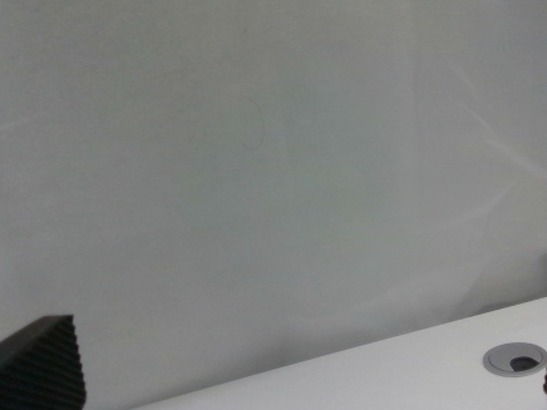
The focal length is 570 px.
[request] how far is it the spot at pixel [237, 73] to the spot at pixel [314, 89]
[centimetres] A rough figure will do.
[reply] 8 centimeters
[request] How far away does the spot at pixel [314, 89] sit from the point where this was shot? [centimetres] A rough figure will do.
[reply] 59 centimeters
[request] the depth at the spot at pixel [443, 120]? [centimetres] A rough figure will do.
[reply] 61 centimeters
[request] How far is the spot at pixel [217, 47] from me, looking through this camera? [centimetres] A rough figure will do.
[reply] 57 centimeters
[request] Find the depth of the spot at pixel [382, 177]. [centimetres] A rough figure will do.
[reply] 61 centimeters
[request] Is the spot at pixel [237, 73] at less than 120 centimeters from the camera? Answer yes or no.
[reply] Yes
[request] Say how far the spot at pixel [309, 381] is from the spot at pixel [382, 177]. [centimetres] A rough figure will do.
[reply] 23 centimeters
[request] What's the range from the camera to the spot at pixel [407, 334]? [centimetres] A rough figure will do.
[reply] 62 centimeters
